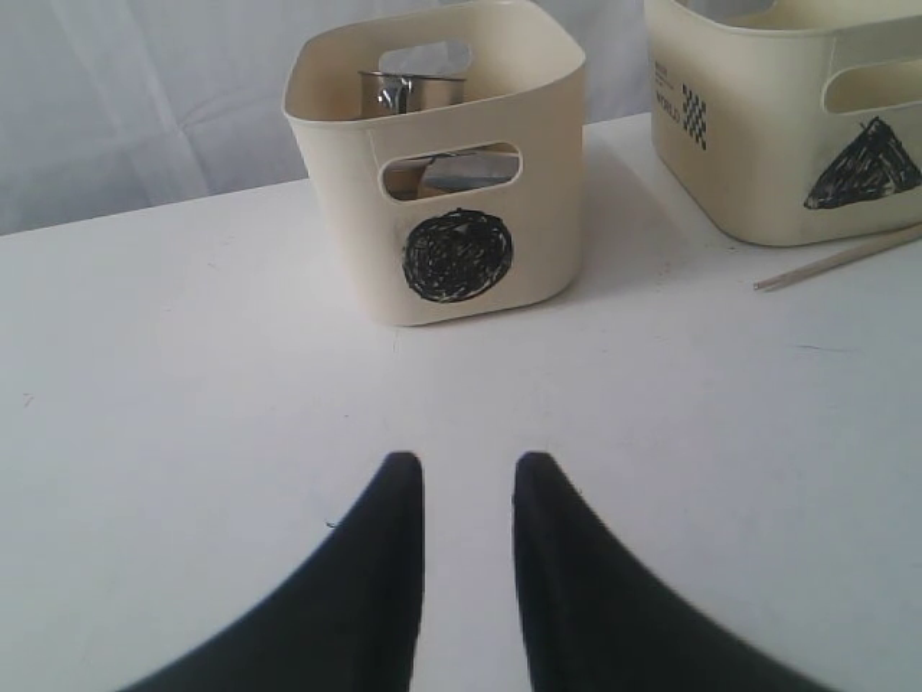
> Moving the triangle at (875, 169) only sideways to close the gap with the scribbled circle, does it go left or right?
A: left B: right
A: left
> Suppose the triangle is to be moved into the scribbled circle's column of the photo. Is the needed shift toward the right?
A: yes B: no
B: no
